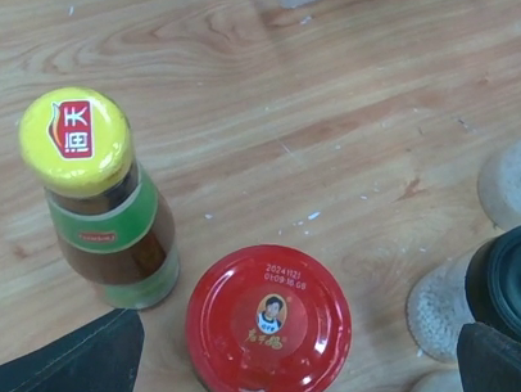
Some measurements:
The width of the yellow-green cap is 3 cm.
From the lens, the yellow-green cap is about 16 cm away.
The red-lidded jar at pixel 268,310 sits 22 cm from the camera.
